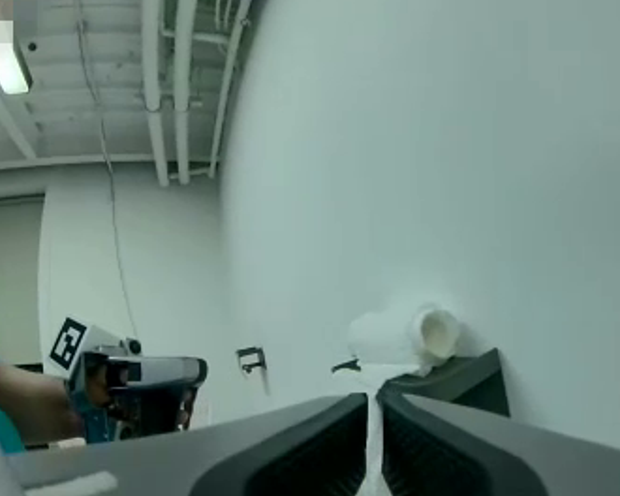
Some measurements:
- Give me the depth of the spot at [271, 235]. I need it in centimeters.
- 89.5 centimeters
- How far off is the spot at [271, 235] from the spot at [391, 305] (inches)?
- 23.6 inches
